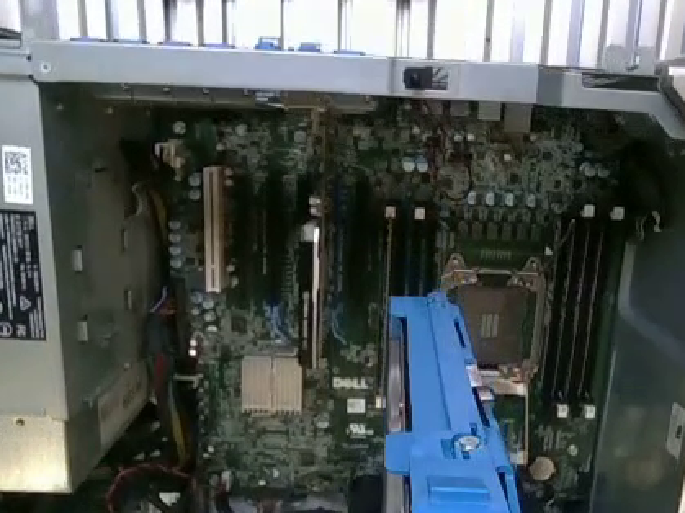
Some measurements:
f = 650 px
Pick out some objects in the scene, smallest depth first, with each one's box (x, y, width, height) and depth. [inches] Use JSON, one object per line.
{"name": "black RAM module", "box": [378, 203, 19, 191], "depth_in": 18.0}
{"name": "green motherboard", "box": [154, 101, 474, 397], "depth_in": 18.2}

